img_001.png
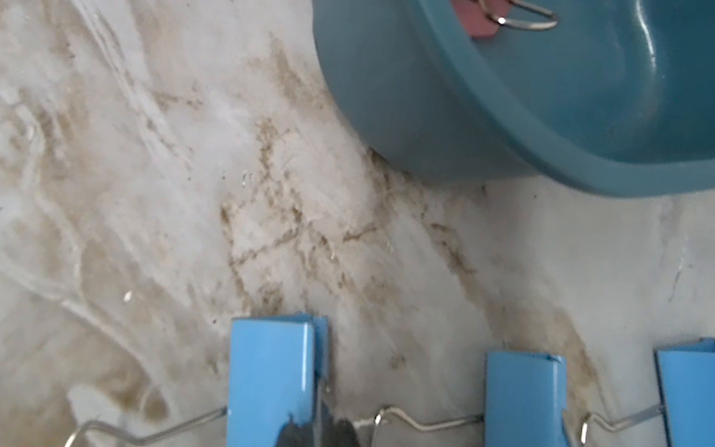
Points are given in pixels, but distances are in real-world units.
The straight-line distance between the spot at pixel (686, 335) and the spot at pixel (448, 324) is 0.103 metres.
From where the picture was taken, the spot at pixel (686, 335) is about 0.206 metres away.
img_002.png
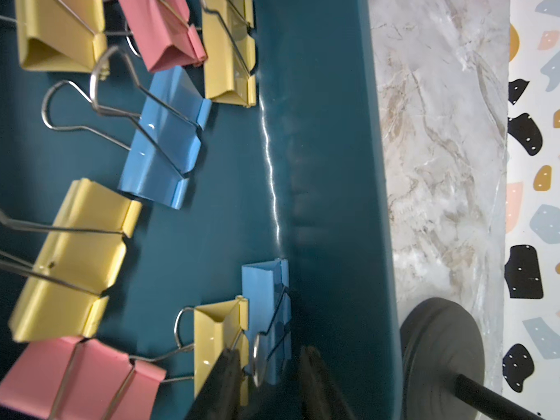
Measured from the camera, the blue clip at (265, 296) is 0.136 metres away.
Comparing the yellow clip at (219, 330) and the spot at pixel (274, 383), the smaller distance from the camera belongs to the yellow clip at (219, 330).
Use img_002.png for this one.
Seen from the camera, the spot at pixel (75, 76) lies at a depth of 0.107 metres.
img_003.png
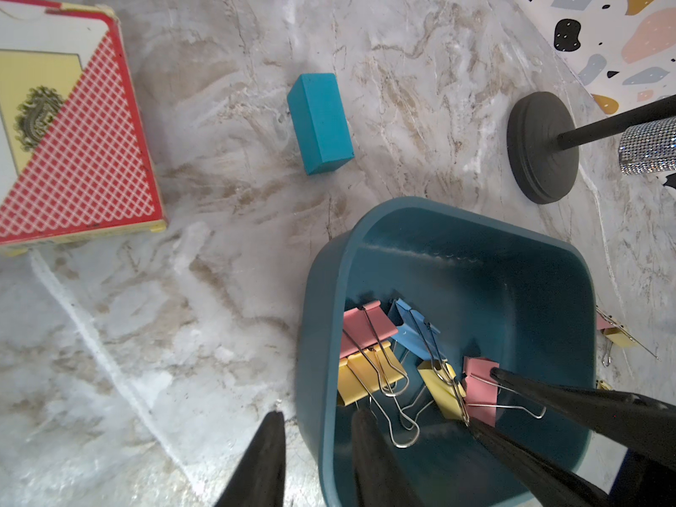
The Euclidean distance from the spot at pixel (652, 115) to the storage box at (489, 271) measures 0.171 metres.
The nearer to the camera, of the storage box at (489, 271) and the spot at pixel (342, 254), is the spot at pixel (342, 254).
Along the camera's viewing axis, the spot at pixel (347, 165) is 0.212 metres out.
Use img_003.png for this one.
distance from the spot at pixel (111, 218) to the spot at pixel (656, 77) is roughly 0.642 metres
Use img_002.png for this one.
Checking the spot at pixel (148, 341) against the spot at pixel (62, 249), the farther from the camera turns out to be the spot at pixel (148, 341).
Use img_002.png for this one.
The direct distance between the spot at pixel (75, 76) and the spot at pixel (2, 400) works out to 0.109 metres.
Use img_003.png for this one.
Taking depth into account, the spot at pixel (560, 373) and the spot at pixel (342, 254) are 0.230 metres apart.
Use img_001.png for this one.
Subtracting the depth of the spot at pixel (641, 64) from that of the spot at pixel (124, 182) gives -0.081 metres.
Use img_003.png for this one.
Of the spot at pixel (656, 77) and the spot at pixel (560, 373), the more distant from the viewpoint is the spot at pixel (656, 77).
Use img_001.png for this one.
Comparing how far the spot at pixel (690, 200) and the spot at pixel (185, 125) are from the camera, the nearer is the spot at pixel (185, 125).
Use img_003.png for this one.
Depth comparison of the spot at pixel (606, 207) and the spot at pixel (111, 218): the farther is the spot at pixel (606, 207).
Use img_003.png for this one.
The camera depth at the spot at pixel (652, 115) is 0.256 metres.
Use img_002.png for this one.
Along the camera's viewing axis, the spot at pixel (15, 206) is 0.099 metres out.
